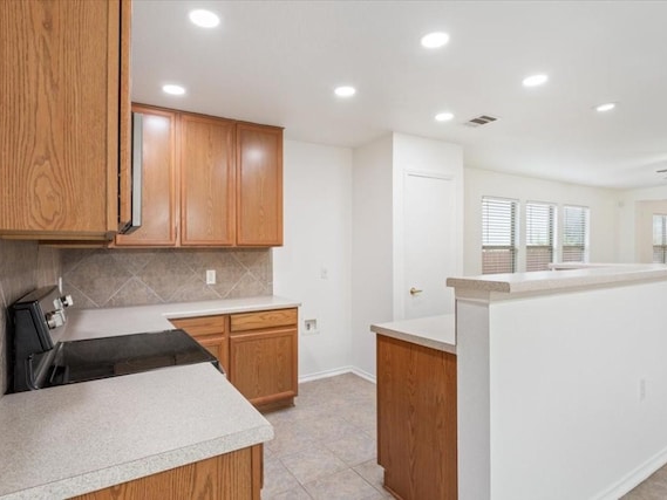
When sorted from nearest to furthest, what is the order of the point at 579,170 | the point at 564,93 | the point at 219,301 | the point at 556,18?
the point at 556,18 → the point at 564,93 → the point at 219,301 → the point at 579,170

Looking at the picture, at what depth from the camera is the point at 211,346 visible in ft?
9.52

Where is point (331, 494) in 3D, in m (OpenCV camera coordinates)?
(-0.01, 1.34, 2.12)

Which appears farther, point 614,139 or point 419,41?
point 614,139

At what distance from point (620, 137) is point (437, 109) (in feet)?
7.38

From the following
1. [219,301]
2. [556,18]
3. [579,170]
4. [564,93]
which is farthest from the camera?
[579,170]

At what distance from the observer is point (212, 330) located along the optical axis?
2913 mm

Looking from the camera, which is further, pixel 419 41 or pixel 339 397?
pixel 339 397

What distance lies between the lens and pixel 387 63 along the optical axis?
2.34m

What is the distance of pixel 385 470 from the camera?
2.15m

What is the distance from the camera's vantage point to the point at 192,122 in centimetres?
312

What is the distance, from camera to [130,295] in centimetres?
315

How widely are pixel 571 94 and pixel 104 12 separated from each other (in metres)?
3.05

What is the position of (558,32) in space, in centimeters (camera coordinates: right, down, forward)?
(116, -112, 200)

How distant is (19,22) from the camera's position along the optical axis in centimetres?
73

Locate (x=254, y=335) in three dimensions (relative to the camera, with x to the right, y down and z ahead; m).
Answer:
(-0.62, 0.68, 3.09)

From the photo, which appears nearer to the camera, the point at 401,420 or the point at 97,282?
the point at 401,420

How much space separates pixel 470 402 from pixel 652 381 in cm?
166

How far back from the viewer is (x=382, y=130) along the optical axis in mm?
3625

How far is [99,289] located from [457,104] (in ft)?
10.3

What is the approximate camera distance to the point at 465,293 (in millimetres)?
1615

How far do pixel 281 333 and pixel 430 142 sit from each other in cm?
238

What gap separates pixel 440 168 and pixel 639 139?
2.11m
